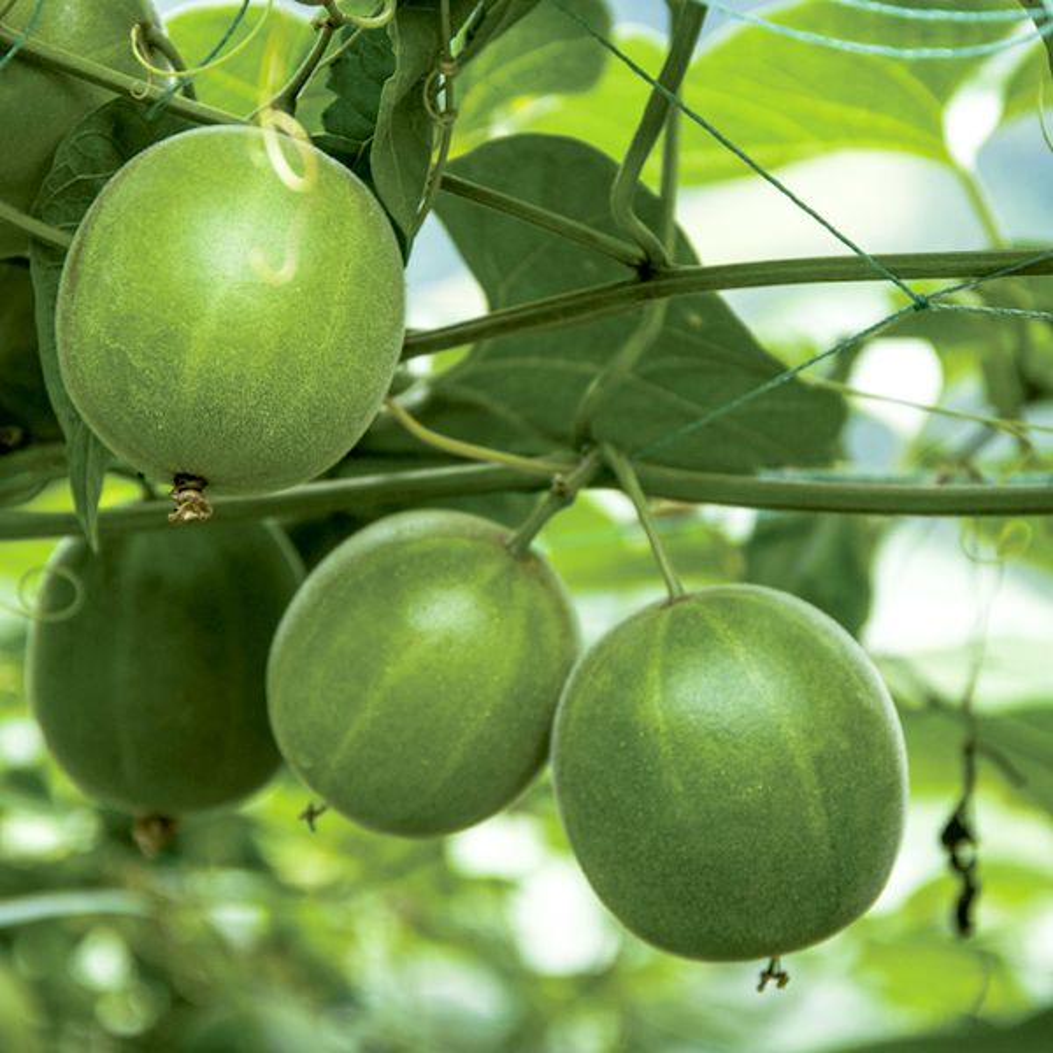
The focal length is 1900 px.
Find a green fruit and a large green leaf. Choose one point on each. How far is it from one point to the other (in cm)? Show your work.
Green fruit: pixel (732, 774), depth ≈ 31.5 cm
Large green leaf: pixel (67, 214), depth ≈ 31.1 cm
Gap in the image plane ≈ 14.3 cm
Depth gap = 31.5 − 31.1 = 0.4 cm
Straight-line distance = √(gap in the image plane² + depth gap²) = √(14.3² + 0.4²) = 14.3 cm
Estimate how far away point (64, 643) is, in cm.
41.8
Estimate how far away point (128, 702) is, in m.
0.412
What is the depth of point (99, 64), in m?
0.308
